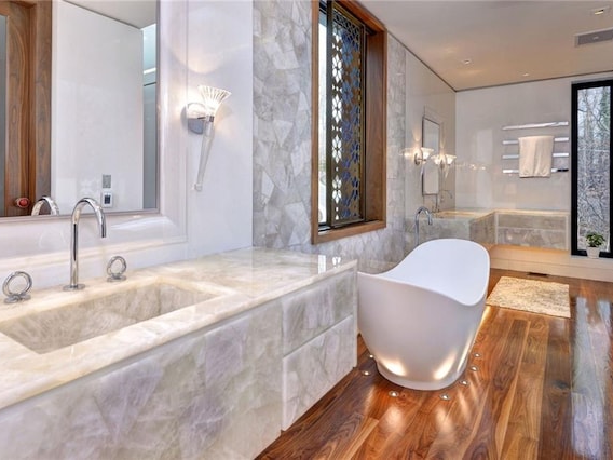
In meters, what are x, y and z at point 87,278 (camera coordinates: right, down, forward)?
(-0.79, 0.17, 1.41)

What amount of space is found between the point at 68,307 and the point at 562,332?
11.4 feet

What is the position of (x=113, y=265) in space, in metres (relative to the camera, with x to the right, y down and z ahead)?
(-0.72, 0.13, 1.46)

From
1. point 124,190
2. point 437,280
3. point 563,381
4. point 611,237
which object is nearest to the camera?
point 124,190

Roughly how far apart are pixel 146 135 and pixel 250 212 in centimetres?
72

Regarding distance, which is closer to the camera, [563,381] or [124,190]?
[124,190]

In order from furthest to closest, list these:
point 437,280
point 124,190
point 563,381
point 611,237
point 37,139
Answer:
1. point 611,237
2. point 437,280
3. point 563,381
4. point 124,190
5. point 37,139

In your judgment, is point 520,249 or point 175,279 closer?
point 175,279

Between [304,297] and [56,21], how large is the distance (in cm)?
129

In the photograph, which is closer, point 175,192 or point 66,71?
point 66,71

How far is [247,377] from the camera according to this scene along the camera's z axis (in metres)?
1.18

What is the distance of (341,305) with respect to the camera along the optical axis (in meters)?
1.70

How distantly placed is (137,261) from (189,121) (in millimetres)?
673

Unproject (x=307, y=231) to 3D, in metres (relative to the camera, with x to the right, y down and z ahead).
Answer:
(0.00, 0.01, 2.65)

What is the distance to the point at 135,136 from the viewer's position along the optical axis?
1612 millimetres

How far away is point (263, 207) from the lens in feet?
7.54

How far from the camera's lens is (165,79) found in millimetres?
1692

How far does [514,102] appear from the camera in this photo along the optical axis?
568 cm

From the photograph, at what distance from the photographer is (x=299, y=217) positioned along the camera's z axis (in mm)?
2578

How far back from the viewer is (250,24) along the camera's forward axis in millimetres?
2158

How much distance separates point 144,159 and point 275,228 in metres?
0.93

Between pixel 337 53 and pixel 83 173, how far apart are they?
249cm

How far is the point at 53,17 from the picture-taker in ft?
4.39
